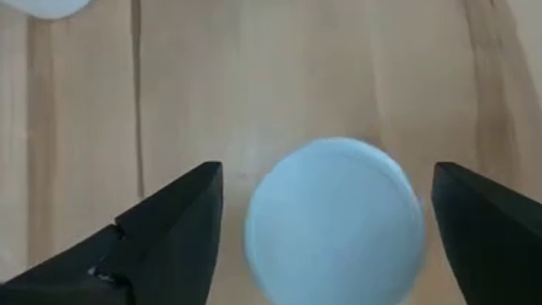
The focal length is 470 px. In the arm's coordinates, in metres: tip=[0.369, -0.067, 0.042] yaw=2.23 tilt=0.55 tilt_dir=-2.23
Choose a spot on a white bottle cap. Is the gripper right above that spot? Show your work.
White bottle cap: at (336, 218)
Going straight down, the gripper lands at: (339, 187)
Error right in the image: about 0.000 m
Error up in the image: about -0.006 m
Image right, in the arm's axes = (cos(yaw), sin(yaw)) = (cos(2.23), sin(2.23)) = (-0.612, 0.790)
Image up, in the arm's axes = (-sin(yaw), cos(yaw)) = (-0.790, -0.612)
Move = error right * image right + error up * image up = 0.000 * (-0.612, 0.790) + (-0.006) * (-0.790, -0.612) = (0.005, 0.004) m
Target = tip + move = (0.369, -0.067) + (0.005, 0.004) = (0.374, -0.063) m
Length of the move = sqrt(0.005^2 + 0.004^2) = 0.006 m
Lined up (within 0.02 m)? 0.006 < 0.02, so yes
